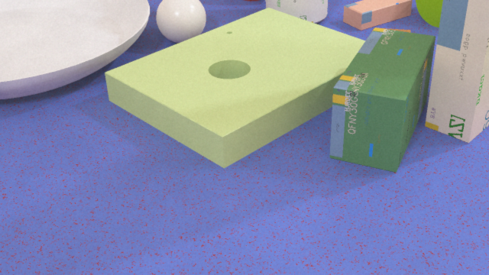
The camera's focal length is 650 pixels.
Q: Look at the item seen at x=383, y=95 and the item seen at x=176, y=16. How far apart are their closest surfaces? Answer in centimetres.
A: 14.6 cm
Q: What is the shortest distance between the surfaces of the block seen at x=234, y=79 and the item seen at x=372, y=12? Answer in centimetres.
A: 5.3 cm
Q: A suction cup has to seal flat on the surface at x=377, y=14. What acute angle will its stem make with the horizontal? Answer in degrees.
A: 0 deg
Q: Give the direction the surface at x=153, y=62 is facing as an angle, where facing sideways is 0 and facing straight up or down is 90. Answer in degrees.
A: 90 deg
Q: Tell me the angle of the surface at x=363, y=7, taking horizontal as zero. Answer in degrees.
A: 0 deg
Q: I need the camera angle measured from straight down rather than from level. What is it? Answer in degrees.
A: 57 deg
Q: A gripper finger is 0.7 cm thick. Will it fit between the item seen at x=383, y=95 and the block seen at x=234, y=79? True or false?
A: False
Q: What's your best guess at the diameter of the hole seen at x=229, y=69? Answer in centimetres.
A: 2.9 cm
